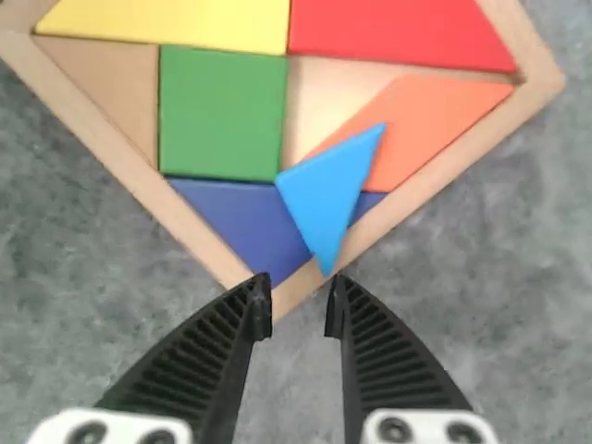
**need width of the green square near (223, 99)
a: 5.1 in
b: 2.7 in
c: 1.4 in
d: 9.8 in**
c

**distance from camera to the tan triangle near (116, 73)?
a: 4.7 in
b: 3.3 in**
a

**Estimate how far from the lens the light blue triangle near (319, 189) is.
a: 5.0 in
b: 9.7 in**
a

